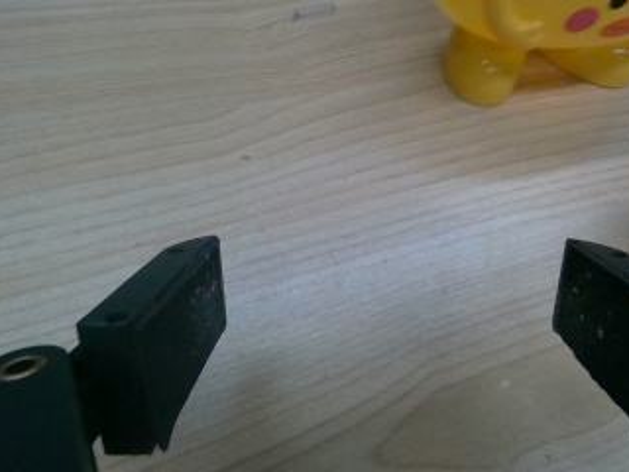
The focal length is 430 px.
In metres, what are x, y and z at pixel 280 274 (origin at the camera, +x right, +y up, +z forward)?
(-0.010, -0.012, 0.132)

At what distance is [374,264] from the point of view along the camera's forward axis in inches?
5.25

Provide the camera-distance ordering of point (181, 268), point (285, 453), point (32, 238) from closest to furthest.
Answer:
1. point (181, 268)
2. point (285, 453)
3. point (32, 238)

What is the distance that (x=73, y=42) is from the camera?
18.9cm

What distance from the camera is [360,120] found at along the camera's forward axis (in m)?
0.165

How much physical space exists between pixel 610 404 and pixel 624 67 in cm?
13.8

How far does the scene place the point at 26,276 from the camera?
133 mm

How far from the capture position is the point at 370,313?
12.5cm

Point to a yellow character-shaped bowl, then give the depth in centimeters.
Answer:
[563, 40], 13.8 centimeters

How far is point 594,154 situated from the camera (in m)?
0.156

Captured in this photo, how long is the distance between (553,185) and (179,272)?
0.133m

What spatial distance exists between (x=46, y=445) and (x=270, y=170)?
0.114 metres

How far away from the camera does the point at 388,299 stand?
0.127 metres

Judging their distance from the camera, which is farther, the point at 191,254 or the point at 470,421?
the point at 470,421

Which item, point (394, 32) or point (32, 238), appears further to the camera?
point (394, 32)

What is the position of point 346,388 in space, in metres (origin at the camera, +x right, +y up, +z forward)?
(0.009, -0.041, 0.115)

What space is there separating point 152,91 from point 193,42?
0.033m

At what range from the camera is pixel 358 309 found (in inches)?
4.95
